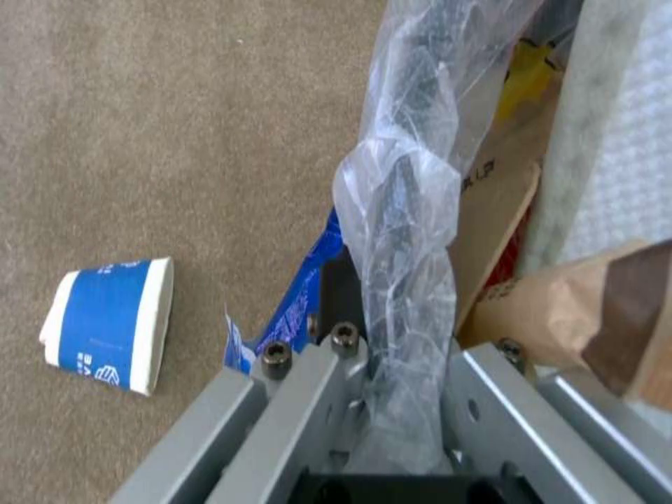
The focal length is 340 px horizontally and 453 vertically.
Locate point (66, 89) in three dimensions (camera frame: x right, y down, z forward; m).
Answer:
(-0.354, -0.163, 0.447)

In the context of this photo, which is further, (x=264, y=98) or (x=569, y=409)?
(x=264, y=98)

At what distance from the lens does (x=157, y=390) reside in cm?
36.4

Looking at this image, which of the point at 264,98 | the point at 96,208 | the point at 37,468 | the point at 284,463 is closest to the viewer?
the point at 284,463

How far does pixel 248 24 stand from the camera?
1.657 feet

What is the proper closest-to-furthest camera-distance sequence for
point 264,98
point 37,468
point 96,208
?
1. point 37,468
2. point 96,208
3. point 264,98

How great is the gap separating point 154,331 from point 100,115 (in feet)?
0.800

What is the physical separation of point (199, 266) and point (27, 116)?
0.900 ft

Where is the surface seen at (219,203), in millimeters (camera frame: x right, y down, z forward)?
(-143, -48, 423)

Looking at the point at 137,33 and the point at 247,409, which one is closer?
the point at 247,409

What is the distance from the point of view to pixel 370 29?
523 mm

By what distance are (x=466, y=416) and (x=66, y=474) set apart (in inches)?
16.19

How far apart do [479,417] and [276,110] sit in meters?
0.438

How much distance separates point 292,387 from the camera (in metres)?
0.081

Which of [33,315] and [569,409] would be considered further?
[33,315]

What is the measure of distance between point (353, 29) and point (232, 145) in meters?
0.236

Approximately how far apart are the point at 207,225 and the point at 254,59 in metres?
0.201

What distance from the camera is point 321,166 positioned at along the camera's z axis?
1.477 ft

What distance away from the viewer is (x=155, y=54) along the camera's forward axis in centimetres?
47.5

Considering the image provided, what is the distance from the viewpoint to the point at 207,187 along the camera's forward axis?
1.401 feet

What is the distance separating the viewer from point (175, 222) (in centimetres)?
41.1

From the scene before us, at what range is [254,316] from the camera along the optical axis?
0.393m

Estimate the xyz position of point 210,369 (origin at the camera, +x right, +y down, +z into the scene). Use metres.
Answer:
(-0.137, 0.094, 0.374)
